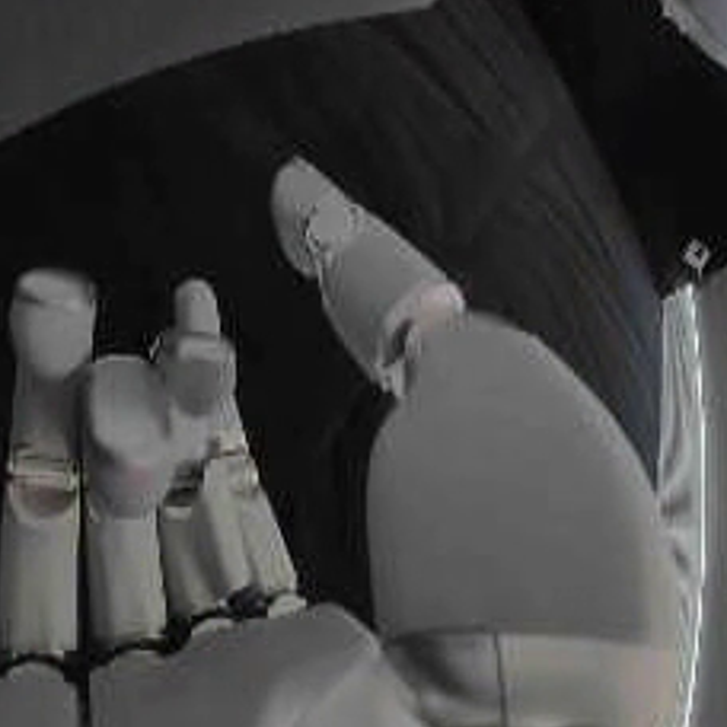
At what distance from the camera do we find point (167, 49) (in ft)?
0.979

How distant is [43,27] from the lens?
177 millimetres

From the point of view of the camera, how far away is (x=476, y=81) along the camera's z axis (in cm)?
197.2

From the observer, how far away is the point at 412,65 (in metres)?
1.633
